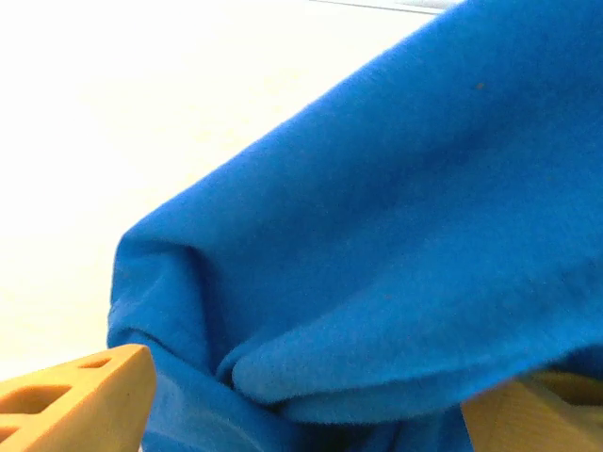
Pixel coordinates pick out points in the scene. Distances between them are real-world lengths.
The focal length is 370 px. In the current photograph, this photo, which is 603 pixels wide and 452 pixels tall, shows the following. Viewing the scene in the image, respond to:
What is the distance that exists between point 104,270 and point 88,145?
109mm

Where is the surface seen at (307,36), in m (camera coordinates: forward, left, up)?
(0.442, -0.012, 0.227)

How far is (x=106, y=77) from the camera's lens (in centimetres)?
32.9

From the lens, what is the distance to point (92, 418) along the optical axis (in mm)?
69

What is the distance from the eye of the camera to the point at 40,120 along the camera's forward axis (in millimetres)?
291

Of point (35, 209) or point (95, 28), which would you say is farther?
point (95, 28)

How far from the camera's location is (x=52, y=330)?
0.228m

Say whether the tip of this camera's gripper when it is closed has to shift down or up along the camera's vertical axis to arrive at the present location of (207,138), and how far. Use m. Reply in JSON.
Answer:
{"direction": "up", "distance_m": 0.110}

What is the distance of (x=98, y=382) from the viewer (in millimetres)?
71

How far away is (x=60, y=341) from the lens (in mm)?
227

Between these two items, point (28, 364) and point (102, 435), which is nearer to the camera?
point (102, 435)

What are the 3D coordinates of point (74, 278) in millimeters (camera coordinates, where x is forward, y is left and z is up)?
(245, 150, -37)

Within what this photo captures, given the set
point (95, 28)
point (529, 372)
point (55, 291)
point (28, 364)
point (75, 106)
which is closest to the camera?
point (529, 372)

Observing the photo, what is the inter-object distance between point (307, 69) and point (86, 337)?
1.113 ft

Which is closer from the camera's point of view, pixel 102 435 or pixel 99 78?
pixel 102 435

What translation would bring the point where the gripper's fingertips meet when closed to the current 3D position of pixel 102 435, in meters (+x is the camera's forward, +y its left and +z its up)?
(-0.022, 0.039, -0.008)

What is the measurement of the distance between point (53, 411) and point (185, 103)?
1.050ft

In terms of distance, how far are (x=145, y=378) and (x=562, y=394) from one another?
0.092 metres

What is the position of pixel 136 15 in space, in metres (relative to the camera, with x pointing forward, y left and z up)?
(0.376, 0.167, 0.216)

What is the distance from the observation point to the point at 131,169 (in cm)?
29.4

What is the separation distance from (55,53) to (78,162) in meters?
0.122

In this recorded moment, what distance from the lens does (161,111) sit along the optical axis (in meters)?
0.329

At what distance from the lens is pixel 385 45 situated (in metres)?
0.481

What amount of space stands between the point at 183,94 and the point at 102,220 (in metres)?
0.146

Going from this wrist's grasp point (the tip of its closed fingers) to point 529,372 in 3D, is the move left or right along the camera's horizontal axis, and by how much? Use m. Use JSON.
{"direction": "right", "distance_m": 0.043}

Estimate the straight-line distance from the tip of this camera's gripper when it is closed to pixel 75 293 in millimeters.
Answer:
210

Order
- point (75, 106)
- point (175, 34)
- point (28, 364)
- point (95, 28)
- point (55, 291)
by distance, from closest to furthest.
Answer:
point (28, 364)
point (55, 291)
point (75, 106)
point (95, 28)
point (175, 34)
